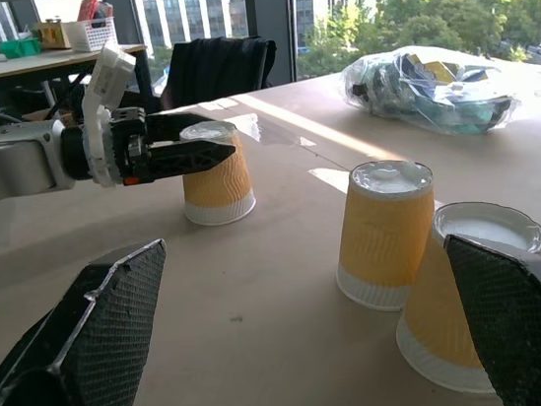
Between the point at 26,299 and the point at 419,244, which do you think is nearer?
the point at 419,244

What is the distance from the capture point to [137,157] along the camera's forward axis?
0.319 metres

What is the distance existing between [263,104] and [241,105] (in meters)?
0.042

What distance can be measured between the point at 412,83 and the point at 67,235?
1.561 ft

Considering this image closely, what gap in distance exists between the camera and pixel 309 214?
0.382m

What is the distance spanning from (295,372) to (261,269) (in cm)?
10.0

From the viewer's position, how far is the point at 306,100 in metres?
0.737

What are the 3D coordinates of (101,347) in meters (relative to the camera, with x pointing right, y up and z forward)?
(-0.029, -0.025, 0.066)

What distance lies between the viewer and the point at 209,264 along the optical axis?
32.8 cm

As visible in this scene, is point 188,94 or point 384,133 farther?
point 188,94

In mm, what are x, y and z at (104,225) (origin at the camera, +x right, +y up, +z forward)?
(-169, -23, 399)

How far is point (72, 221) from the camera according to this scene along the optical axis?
1.356 ft

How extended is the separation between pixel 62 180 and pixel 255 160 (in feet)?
0.790

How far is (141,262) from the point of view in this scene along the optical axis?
0.086 m

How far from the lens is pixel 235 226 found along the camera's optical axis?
1.228ft

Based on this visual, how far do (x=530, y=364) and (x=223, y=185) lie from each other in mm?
308

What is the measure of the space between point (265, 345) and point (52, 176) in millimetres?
231

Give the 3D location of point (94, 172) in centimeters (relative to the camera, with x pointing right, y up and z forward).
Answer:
(-14.8, 2.5, 32.8)

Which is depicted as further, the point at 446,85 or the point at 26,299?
the point at 446,85

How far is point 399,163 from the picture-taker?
0.264m

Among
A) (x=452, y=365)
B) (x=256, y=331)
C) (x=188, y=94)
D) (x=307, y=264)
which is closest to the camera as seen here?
(x=452, y=365)

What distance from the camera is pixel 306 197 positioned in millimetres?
413

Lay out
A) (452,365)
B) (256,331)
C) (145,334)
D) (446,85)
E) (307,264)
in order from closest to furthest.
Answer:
(145,334) → (452,365) → (256,331) → (307,264) → (446,85)
